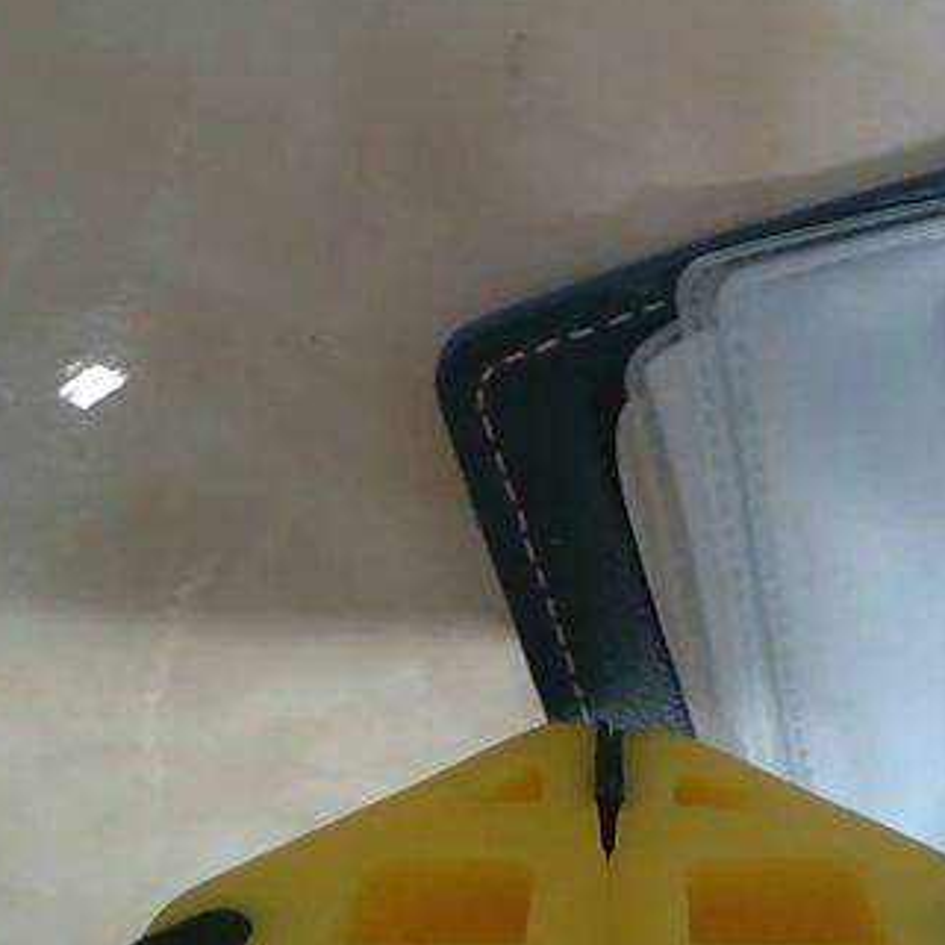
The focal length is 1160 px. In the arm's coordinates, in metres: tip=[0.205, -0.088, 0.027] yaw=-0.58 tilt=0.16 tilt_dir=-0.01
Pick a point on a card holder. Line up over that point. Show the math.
Card holder: pixel (513, 463)
Where the gripper would land: (592, 694)
Offset right in the image ≈ -0.007 m
Offset up in the image ≈ 0.022 m
Image right, in the arm's axes = (cos(yaw), sin(yaw)) = (cos(-0.58), sin(-0.58)) = (0.836, -0.548)
Image up, in the arm's axes = (-sin(yaw), cos(yaw)) = (0.548, 0.836)
Move = offset right × image right + offset up × image up = -0.007 × (0.836, -0.548) + 0.022 × (0.548, 0.836) = (0.006, 0.022) m
New position = tip + move = (0.205, -0.088) + (0.006, 0.022) = (0.211, -0.066) m
Distance to move = √(0.006² + 0.022²) = 0.023 m
Lined up already (within 0.02 m)? 0.023 ≥ 0.02, so no
